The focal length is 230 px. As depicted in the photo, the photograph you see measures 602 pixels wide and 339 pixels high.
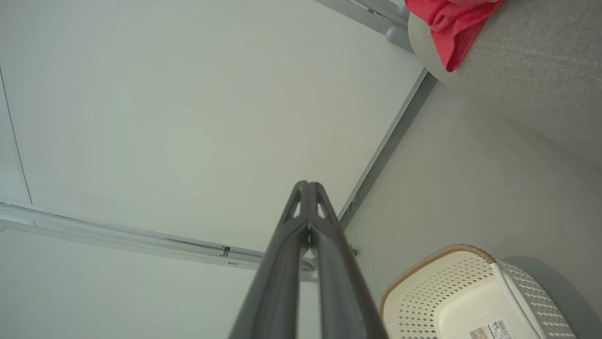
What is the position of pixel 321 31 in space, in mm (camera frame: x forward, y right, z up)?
(628, 60, 377)

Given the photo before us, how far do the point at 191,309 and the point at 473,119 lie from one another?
98.4 cm

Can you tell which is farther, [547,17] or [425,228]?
[425,228]

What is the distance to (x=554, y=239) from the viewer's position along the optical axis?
36.4cm

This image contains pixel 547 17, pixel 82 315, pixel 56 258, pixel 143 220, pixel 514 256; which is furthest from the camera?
pixel 143 220

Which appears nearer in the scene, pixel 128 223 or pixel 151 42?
pixel 151 42

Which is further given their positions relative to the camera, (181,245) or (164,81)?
(181,245)

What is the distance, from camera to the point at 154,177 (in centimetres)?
81.1

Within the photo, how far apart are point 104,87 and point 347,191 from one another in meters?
0.861

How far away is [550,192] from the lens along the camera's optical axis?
1.271ft

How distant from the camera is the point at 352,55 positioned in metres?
0.663

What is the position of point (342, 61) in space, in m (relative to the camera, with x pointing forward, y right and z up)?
(0.669, 0.124, 0.311)

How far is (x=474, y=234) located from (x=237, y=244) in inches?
33.63

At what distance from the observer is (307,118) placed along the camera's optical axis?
749 millimetres

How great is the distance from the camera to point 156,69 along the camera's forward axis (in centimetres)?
64.1

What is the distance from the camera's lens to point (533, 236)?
395 millimetres

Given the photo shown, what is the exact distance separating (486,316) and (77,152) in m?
1.190

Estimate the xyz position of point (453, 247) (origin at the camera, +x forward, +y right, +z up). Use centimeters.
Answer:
(37.3, 25.2, -13.1)

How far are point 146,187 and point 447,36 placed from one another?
94.9 centimetres

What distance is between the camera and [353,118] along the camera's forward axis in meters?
0.760

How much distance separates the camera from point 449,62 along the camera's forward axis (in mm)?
268

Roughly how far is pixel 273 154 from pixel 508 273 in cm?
65.6

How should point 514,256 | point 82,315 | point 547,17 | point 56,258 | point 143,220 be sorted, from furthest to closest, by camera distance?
point 143,220, point 56,258, point 82,315, point 514,256, point 547,17
